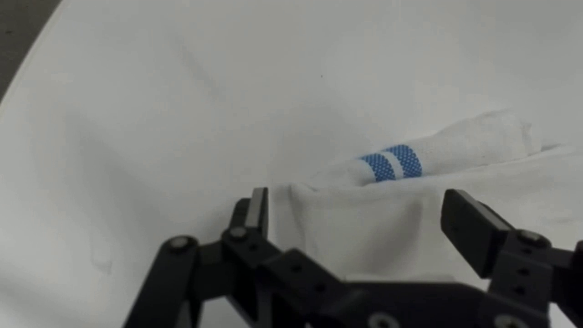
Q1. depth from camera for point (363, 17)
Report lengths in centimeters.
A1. Roughly 17.4 centimeters from the viewpoint.

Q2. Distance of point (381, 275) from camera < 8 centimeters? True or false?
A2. false

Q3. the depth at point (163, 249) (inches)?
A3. It's 4.1 inches away.

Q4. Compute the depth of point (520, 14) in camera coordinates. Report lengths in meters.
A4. Depth: 0.192 meters.

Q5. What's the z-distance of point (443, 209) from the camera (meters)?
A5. About 0.165 meters from the camera.

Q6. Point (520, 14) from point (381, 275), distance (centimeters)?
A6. About 16.9 centimeters apart.

